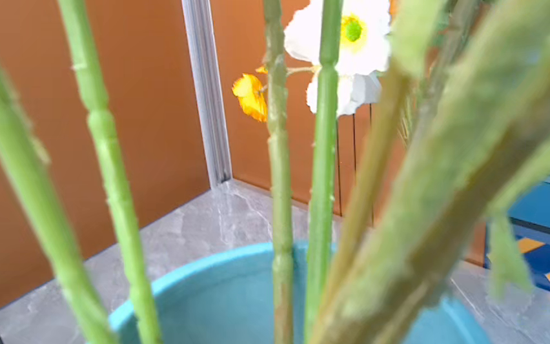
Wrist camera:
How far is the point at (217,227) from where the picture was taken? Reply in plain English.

That's 865 mm.

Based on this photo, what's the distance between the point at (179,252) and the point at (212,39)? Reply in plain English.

Around 437 mm, point to point.

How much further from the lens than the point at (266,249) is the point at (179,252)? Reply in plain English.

700 mm behind.

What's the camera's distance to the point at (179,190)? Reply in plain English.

Close to 1023 mm.

